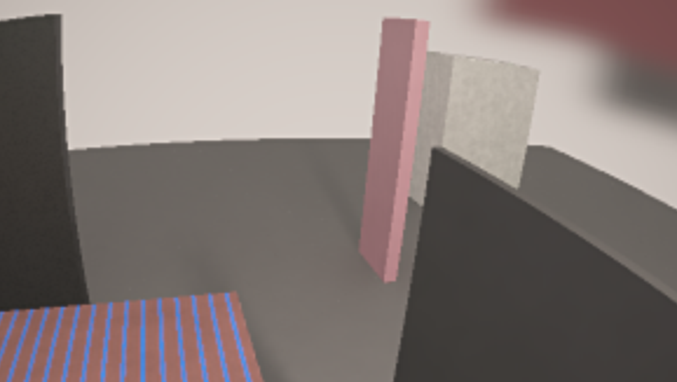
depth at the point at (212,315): 70 cm
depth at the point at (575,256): 50 cm
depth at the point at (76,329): 63 cm
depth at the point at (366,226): 247 cm
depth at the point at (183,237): 258 cm
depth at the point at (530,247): 58 cm
